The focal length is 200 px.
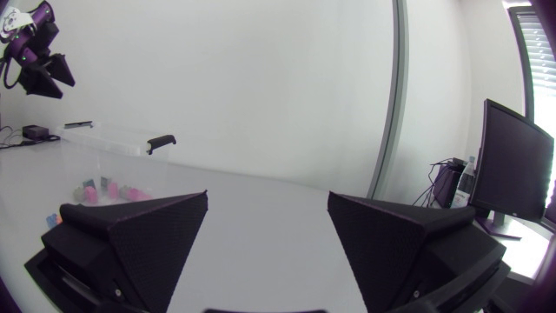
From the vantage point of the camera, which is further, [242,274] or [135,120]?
[135,120]

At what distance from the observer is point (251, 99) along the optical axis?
2.496 ft

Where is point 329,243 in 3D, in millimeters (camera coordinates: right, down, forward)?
(138, 226, 405)

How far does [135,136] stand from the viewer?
0.421m

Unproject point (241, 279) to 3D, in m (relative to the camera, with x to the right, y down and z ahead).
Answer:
(-0.047, 0.214, 0.264)

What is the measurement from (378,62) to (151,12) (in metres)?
1.097

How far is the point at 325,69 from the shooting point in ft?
2.567

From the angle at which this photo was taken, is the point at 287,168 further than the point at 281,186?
Yes

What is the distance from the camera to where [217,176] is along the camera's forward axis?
725 millimetres

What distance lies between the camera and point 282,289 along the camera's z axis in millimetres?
256

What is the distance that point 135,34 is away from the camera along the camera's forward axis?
618mm

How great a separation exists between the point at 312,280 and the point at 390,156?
54.0 centimetres

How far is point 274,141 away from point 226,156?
0.204m

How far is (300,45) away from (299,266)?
30.67 inches

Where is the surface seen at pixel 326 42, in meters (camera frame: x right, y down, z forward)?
(0.246, -0.459, 0.759)

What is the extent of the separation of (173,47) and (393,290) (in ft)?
2.908

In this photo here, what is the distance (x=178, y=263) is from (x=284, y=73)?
2.561 feet

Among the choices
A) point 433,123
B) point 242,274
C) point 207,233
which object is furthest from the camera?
point 433,123

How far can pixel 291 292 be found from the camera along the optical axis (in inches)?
9.82

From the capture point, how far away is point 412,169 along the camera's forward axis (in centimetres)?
99.9

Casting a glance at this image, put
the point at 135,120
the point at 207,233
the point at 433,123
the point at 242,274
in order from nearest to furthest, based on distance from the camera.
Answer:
the point at 242,274 < the point at 207,233 < the point at 135,120 < the point at 433,123

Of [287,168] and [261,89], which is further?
[287,168]

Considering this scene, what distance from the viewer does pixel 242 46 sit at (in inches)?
28.09
